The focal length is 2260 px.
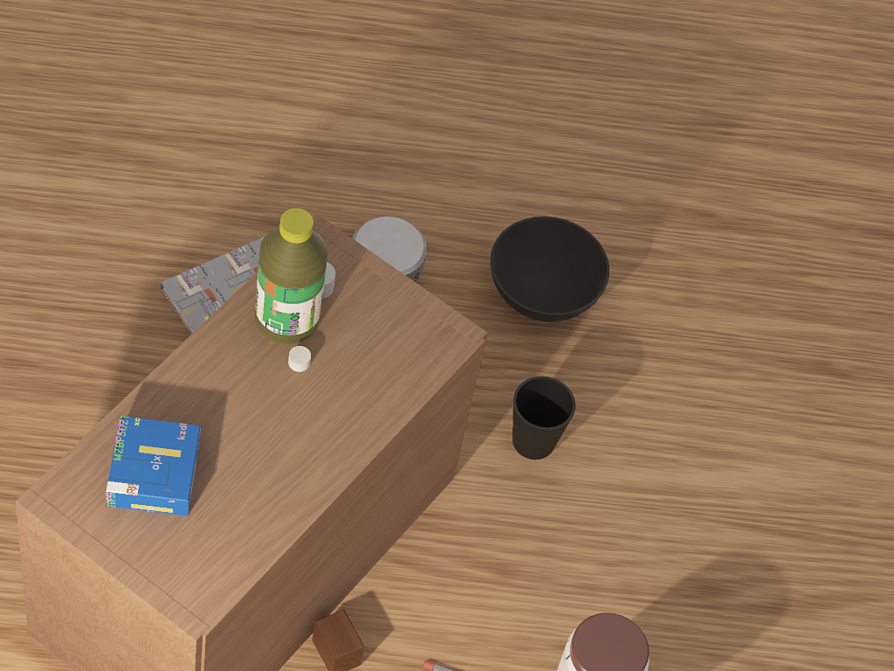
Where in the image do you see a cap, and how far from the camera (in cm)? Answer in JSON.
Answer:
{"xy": [299, 358], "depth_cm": 214.0}

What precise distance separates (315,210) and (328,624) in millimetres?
550

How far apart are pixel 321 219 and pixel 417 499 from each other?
313mm

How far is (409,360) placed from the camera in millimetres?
2169

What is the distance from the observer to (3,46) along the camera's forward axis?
2672 mm

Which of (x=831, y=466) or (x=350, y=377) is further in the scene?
(x=831, y=466)

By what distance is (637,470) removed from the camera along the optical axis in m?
2.448

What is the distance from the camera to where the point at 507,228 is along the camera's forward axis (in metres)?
2.542

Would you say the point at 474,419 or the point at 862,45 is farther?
the point at 862,45

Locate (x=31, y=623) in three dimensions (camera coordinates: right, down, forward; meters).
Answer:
(-0.411, 0.285, 2.233)

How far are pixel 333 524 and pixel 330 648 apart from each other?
17.8 cm

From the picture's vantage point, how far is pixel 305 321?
2.138 meters

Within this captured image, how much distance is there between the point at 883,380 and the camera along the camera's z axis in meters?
2.551

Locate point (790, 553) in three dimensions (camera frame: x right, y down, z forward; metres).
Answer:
(0.367, 0.233, 2.412)

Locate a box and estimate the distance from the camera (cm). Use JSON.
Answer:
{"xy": [153, 466], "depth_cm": 204.0}

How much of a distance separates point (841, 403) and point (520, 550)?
42.2cm

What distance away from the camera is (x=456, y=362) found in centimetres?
217.4

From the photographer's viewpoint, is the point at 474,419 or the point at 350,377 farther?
the point at 474,419

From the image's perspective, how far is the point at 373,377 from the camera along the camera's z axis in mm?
2153
